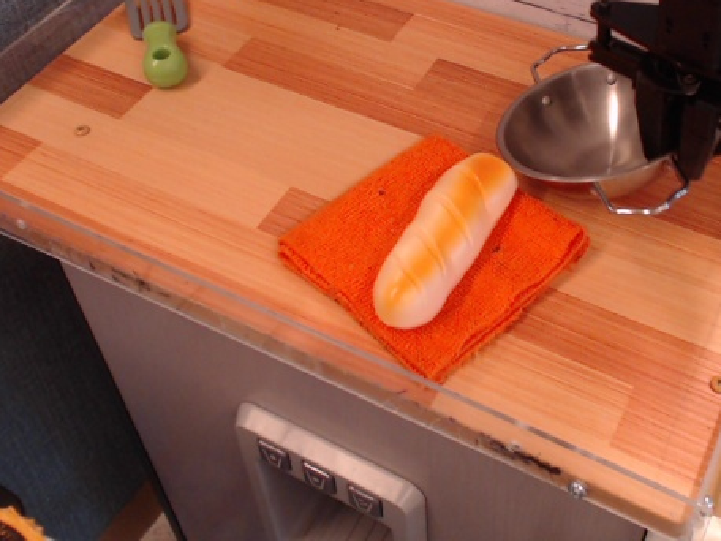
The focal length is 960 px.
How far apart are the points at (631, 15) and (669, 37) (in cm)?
2.9
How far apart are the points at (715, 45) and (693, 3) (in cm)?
1.8
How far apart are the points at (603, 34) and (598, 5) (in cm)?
1.4
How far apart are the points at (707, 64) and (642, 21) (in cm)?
3.8
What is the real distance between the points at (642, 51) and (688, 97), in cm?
2.9
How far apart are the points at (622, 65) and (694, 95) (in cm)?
3.6
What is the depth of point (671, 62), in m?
0.386
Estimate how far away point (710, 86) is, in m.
0.396
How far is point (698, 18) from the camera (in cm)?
36.5
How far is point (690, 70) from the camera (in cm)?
38.1
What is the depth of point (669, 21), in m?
0.376
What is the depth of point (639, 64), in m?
0.412
